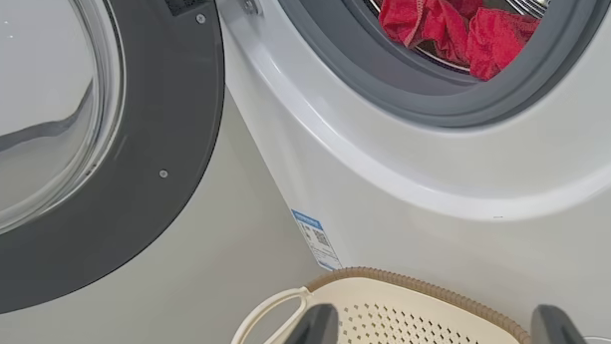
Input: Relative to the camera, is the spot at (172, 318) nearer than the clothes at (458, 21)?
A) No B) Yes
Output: A
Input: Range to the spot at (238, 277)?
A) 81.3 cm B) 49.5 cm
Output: A
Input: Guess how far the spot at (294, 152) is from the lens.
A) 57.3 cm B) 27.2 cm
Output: A
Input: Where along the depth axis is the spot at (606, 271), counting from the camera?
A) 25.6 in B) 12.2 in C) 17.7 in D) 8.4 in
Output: B
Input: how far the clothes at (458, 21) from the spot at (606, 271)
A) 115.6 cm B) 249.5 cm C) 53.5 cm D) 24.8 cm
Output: D
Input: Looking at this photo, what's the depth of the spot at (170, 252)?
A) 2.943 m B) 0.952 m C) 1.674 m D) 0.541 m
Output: B
